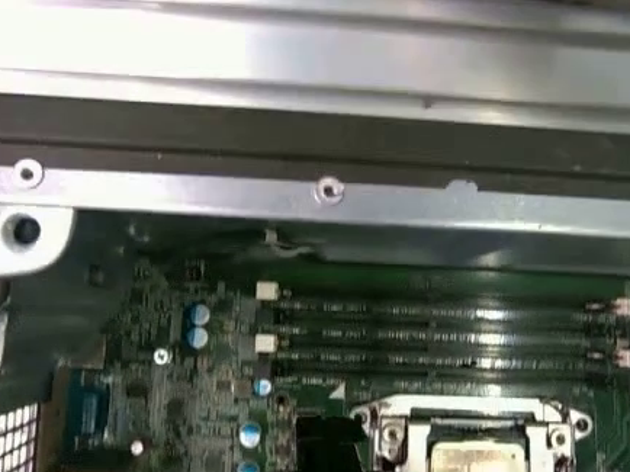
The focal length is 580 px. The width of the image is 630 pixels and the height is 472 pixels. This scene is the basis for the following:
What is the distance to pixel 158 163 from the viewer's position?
0.094 meters

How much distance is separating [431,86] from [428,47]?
0.021m

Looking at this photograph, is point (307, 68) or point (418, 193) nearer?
point (418, 193)

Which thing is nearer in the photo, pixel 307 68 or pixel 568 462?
pixel 568 462

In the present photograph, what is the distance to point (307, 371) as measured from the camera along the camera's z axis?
0.781 ft

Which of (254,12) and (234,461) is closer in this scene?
(234,461)

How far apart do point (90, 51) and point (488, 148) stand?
22.9cm

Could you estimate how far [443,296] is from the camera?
0.812ft

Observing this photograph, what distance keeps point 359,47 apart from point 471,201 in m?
0.204

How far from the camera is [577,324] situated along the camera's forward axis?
25.0 centimetres

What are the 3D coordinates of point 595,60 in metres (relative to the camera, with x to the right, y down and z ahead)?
(0.143, -0.090, 0.297)

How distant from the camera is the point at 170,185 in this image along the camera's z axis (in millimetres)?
94

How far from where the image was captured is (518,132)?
100mm

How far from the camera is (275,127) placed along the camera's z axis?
9.7 cm

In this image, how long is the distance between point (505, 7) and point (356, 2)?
0.078 m

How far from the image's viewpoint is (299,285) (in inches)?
9.52

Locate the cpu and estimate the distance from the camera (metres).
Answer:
[476,465], 0.233 metres

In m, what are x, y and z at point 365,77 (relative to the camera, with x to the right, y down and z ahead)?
(0.024, -0.078, 0.283)
